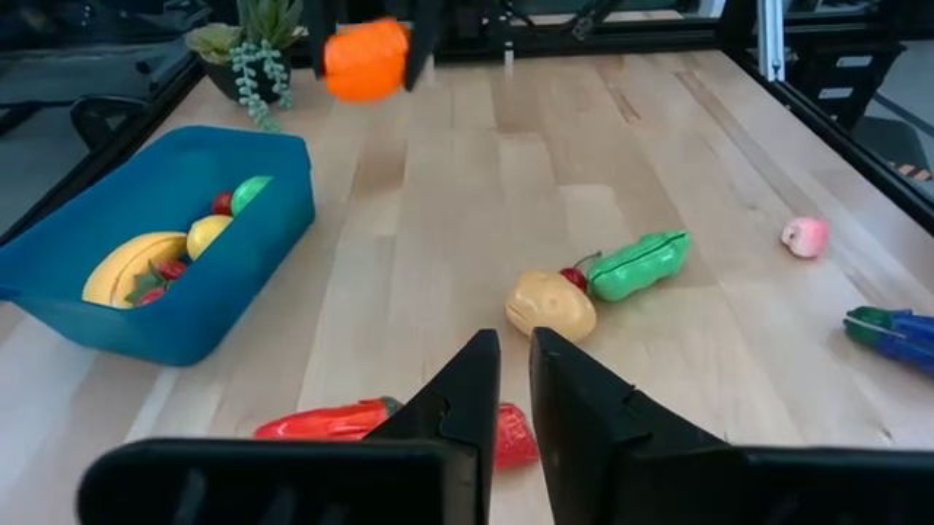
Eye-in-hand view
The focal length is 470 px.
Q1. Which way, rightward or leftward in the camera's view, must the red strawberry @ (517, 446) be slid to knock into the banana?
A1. leftward

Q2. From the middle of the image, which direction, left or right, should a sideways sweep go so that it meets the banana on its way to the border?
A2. left

